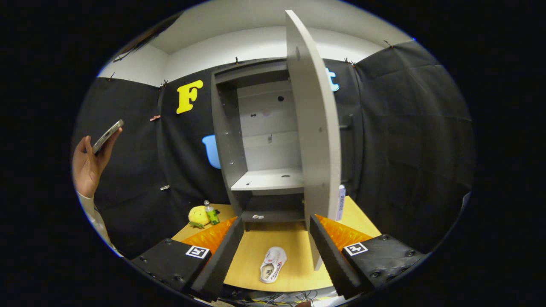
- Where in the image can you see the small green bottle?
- <211, 212>
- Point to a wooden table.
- <251, 256>
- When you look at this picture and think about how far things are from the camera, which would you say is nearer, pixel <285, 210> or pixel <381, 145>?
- Pixel <285, 210>.
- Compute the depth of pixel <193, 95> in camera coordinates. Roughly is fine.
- About 85 cm.
